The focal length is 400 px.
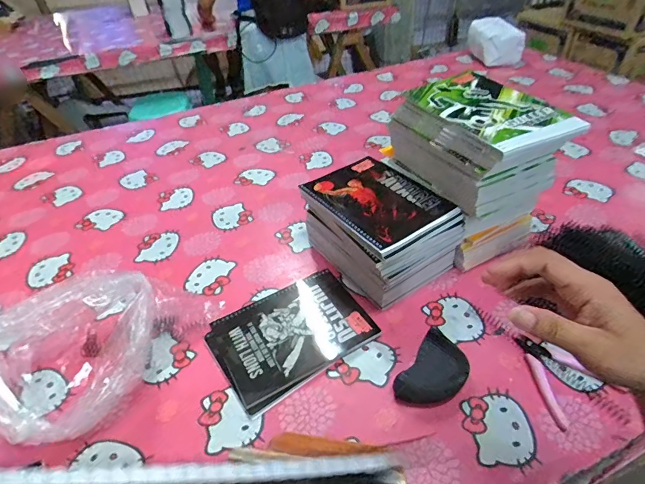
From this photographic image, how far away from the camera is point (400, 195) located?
0.604m

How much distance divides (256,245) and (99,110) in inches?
89.70

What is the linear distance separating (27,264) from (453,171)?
739mm

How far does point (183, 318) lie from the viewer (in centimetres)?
59.2

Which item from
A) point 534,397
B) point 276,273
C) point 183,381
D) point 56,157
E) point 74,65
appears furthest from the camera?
point 74,65

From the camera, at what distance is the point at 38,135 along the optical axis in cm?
205.2

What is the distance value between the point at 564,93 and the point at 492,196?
3.049 feet

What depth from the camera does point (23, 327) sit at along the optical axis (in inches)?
18.11

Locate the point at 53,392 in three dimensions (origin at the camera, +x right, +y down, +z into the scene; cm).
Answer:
(-34.6, 19.4, 53.0)

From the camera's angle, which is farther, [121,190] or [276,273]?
[121,190]

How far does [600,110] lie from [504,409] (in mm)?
966

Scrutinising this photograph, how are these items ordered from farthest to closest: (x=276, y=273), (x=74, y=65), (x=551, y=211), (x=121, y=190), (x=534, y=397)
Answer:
(x=74, y=65), (x=121, y=190), (x=551, y=211), (x=276, y=273), (x=534, y=397)

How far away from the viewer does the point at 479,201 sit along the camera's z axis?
53.5cm

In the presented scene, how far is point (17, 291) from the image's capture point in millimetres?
677

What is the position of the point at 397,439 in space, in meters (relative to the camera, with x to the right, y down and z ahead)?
(0.084, 0.219, 0.447)

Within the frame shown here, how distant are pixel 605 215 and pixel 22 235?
3.559 feet

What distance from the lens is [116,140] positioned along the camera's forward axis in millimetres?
1105

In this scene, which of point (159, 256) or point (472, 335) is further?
point (159, 256)

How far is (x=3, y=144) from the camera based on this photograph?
6.692 ft

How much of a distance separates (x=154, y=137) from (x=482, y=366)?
988mm

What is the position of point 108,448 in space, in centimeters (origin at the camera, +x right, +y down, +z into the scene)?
(-24.3, 23.5, 46.7)

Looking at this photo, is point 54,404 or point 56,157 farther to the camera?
point 56,157

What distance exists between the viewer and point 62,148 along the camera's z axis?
1070mm
